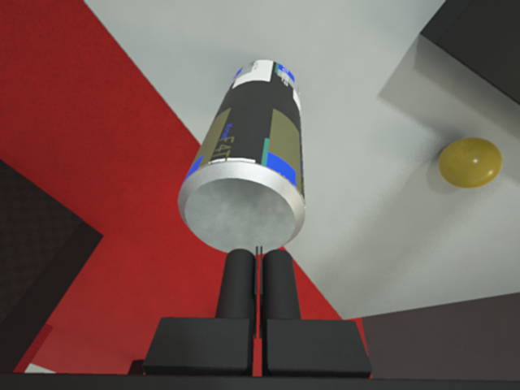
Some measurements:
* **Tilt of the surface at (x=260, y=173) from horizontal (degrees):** 45
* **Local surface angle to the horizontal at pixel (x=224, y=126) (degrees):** 90
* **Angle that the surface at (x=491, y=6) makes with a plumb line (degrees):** 90
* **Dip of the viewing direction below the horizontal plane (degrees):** 48
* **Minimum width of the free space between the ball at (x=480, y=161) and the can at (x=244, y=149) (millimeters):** 119
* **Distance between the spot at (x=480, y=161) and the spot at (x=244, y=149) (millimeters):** 186
